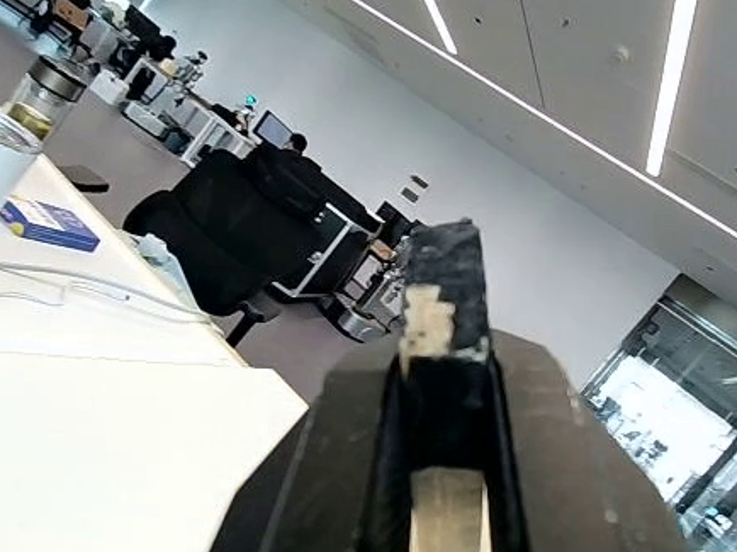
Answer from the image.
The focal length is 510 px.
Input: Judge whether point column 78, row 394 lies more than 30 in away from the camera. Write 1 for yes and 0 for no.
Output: 0
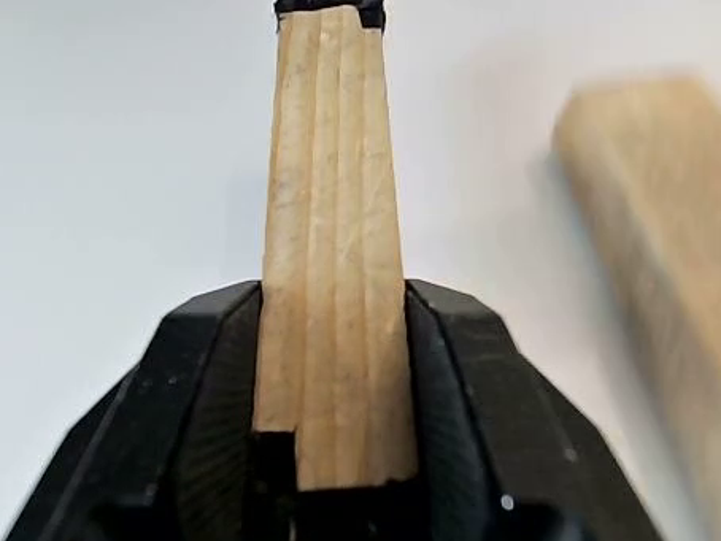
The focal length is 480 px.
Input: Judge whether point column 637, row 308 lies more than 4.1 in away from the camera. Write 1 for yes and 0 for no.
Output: 1
